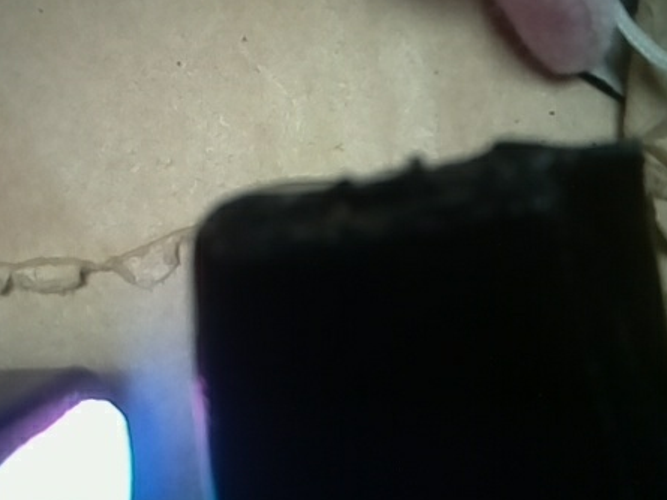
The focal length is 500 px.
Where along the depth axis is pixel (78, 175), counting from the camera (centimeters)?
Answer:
I'd say 6.5 cm.
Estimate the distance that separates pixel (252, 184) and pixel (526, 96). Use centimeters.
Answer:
About 4.0 cm apart.
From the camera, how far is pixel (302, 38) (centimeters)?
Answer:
Roughly 6.8 cm.
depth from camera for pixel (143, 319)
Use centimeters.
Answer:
The camera is 6.4 cm from pixel (143, 319).
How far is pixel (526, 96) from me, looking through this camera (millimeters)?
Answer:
Depth: 68 mm.
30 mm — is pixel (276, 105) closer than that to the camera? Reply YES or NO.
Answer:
NO
